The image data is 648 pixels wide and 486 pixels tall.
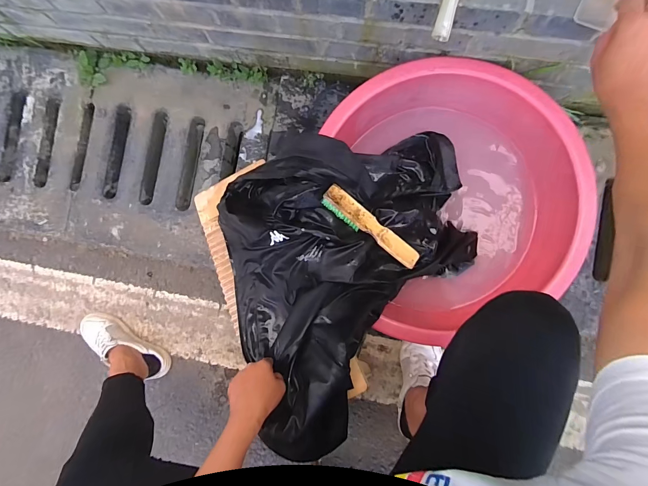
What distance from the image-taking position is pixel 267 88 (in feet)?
2.69

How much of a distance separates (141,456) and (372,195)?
23.25 inches

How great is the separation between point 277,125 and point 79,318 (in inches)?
27.33

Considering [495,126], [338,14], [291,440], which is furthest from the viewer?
[495,126]

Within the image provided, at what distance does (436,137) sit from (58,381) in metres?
1.11

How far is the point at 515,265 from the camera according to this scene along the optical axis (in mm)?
695

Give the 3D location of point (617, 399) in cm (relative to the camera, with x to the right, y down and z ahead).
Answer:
(20.5, 10.9, 22.8)

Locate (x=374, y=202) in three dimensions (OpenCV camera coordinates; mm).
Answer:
(98, -77, 629)

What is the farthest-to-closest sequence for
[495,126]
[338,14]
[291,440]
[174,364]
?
1. [174,364]
2. [495,126]
3. [338,14]
4. [291,440]

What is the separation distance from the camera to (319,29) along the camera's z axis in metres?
0.62

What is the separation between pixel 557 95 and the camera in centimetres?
71.7

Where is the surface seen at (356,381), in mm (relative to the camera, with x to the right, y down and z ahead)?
(55, 237, 558)

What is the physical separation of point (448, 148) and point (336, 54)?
1.001ft

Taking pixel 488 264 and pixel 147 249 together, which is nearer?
pixel 488 264

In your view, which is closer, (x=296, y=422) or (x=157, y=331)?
(x=296, y=422)

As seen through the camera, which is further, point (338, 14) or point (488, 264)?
point (488, 264)

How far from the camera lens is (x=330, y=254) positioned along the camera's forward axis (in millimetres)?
595

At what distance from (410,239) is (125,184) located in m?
0.73

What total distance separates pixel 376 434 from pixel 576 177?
2.218 ft

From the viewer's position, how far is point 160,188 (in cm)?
83.3

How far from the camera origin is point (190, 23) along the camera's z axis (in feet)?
2.19

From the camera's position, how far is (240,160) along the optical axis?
816mm

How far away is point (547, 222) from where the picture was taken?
66.8 centimetres
